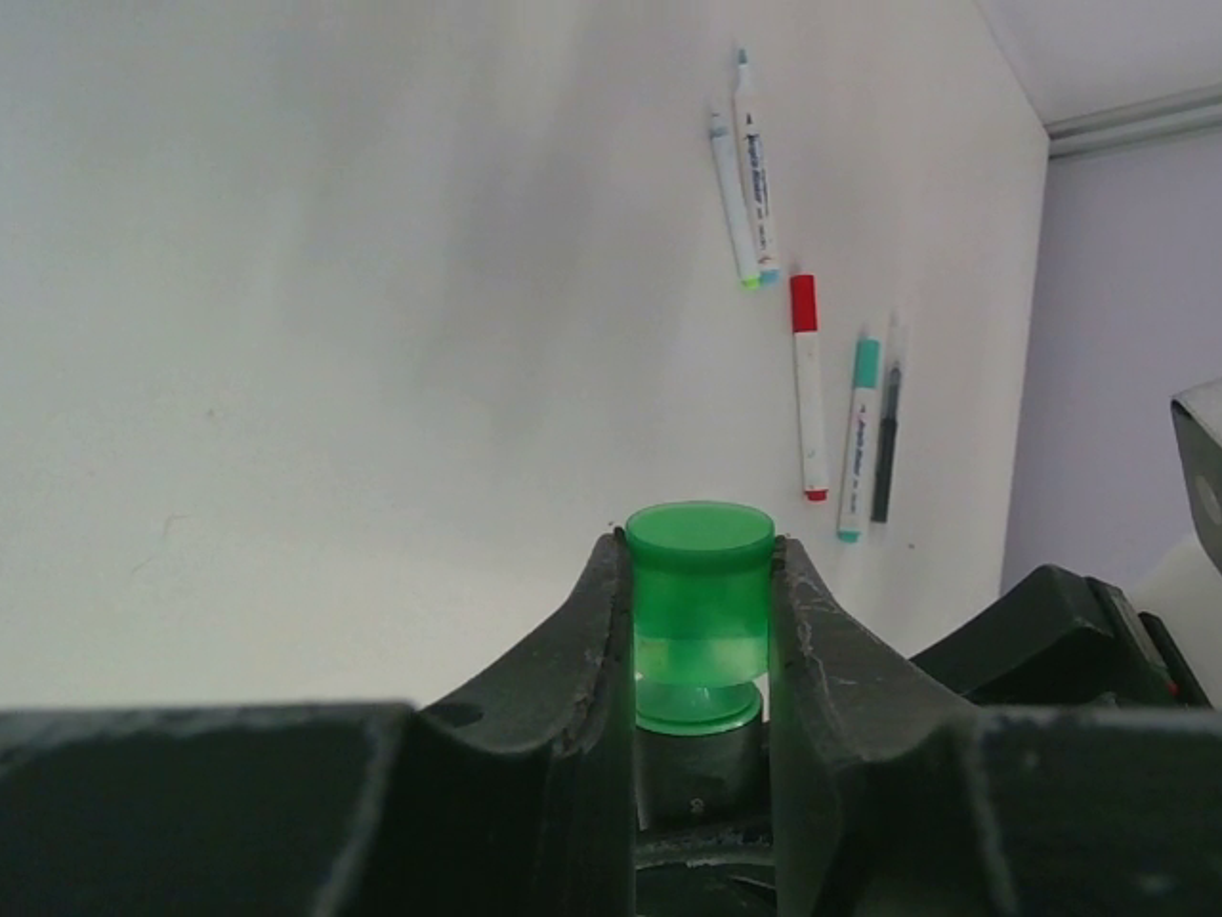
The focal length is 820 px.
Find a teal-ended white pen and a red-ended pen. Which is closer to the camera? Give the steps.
Teal-ended white pen: pixel (867, 352), depth ≈ 49.4 cm
Red-ended pen: pixel (806, 329), depth ≈ 43.9 cm
Depths: 43.9 < 49.4
Answer: red-ended pen
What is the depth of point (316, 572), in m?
0.248
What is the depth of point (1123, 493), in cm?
69.7
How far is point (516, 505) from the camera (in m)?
0.305
